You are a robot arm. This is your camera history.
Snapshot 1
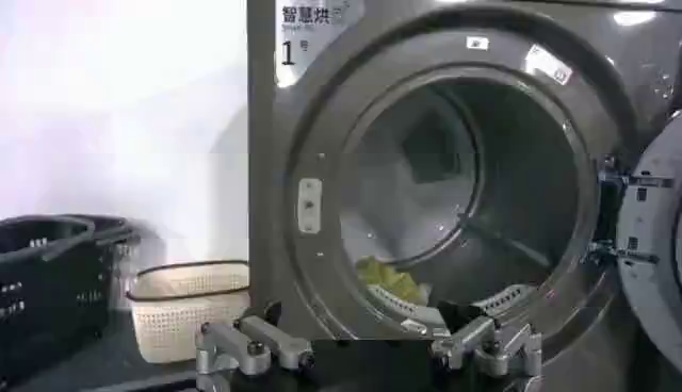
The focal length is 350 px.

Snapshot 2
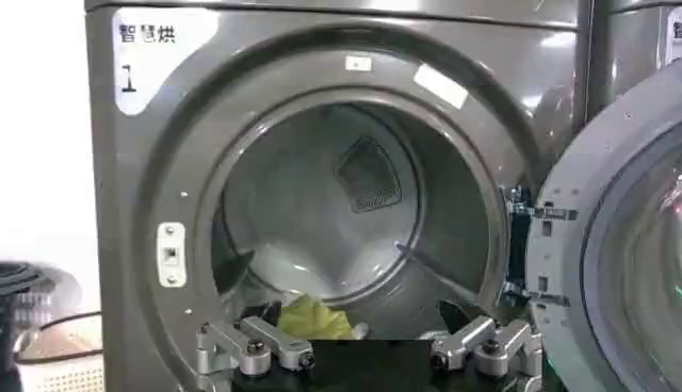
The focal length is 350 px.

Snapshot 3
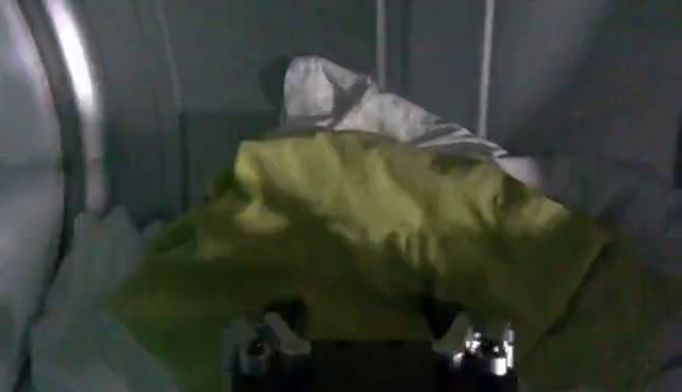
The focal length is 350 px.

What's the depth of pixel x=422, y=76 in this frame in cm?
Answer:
~28.5 cm
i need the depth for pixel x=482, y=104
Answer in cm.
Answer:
~27.8 cm
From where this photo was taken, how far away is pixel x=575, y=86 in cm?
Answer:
~26.3 cm
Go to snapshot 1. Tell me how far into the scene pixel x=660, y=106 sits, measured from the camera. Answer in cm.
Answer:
~21.6 cm
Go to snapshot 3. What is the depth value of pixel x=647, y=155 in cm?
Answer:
~25.2 cm
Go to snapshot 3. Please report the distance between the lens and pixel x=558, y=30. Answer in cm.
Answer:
~26.1 cm
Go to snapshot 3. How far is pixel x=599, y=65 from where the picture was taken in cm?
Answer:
~25.7 cm
